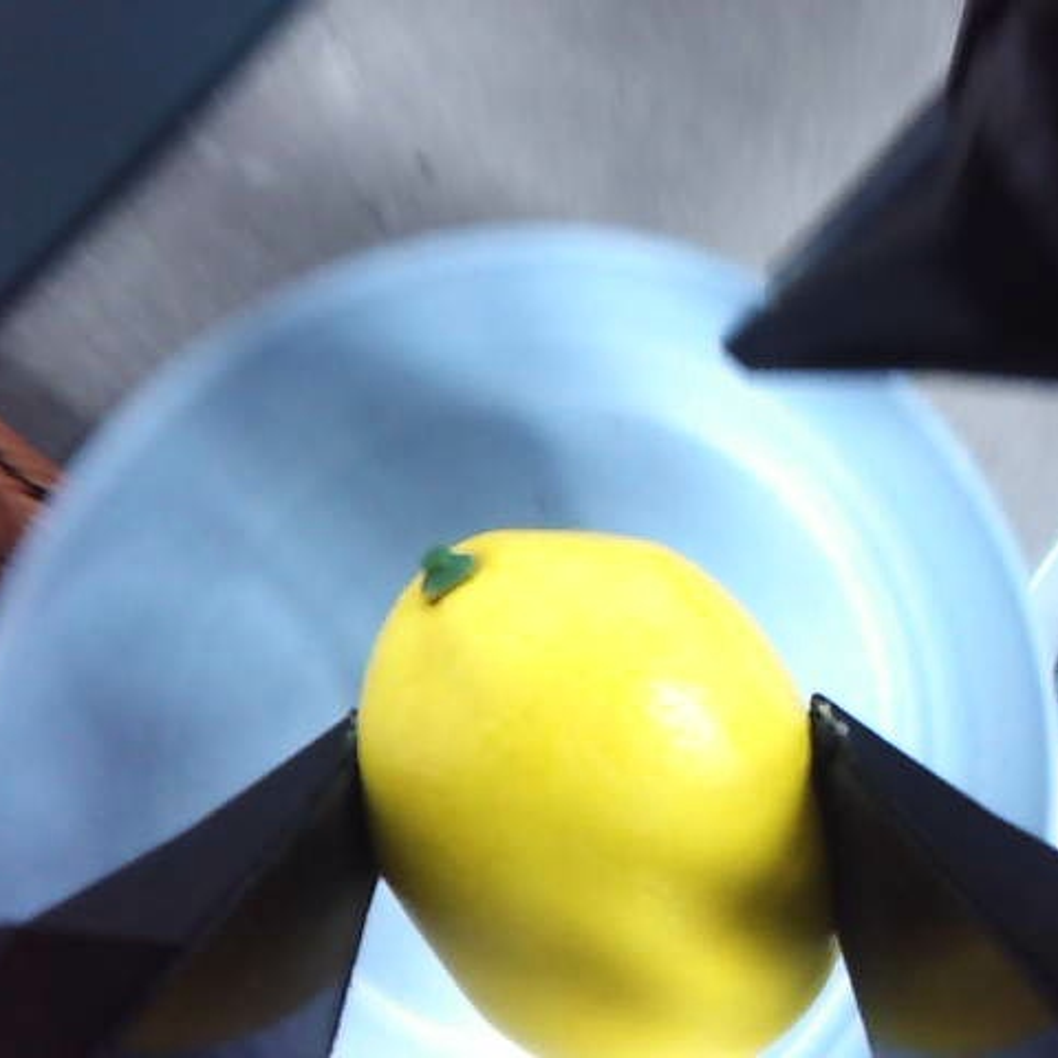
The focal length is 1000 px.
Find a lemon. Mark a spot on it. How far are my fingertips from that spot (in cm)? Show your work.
Where the fingertips would meet: pixel (595, 732), depth ≈ 13.3 cm
Lemon: pixel (594, 796), depth ≈ 9.9 cm
Forward = object depth - fingertip depth = 9.9 - 13.3 = -3.4 cm
Right of the fingertips ≈ 0.0 cm
Down from the fingertips ≈ -0.1 cm
Total distance = √(forward² + right² + down²) = √((-3.4)² + 0.0² + (-0.1)²) = 3.4 cm
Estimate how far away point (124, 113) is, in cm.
34.6
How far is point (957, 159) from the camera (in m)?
0.152
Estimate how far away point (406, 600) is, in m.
0.115
